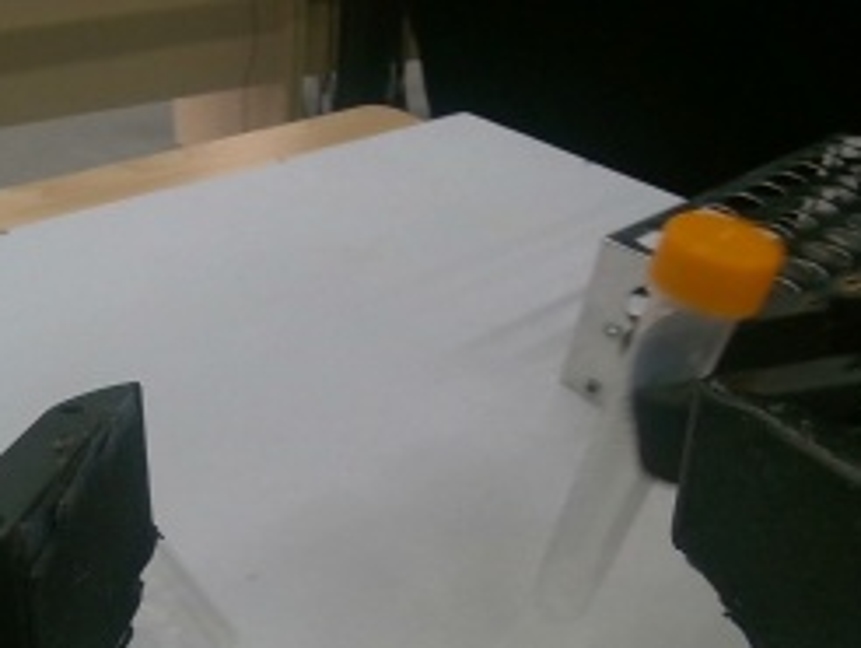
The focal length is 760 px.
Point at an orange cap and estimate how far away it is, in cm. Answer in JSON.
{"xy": [719, 257], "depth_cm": 13.0}
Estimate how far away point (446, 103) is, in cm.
150.6
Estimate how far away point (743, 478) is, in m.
0.088
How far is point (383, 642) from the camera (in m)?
0.239
